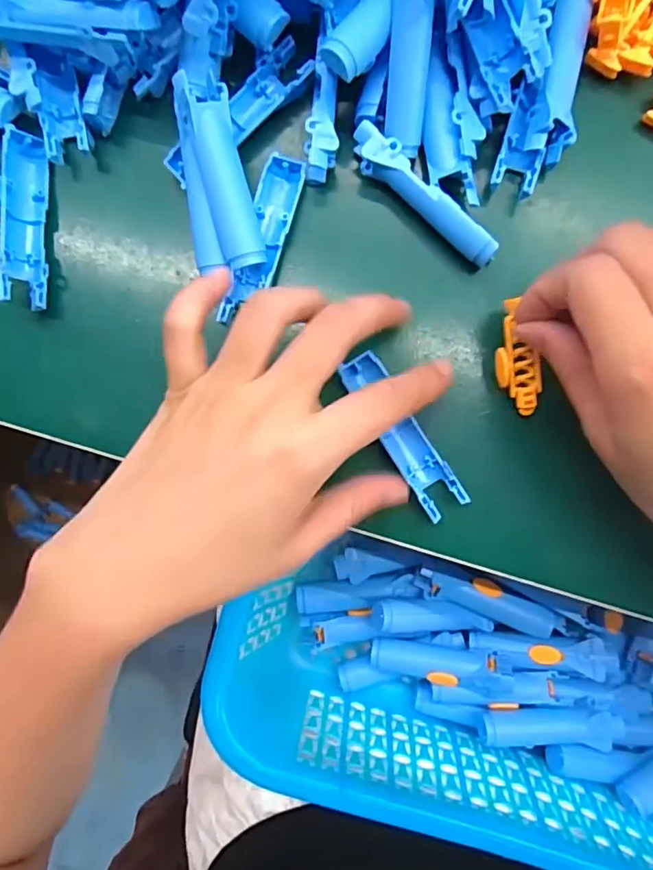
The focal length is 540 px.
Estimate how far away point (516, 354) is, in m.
0.224
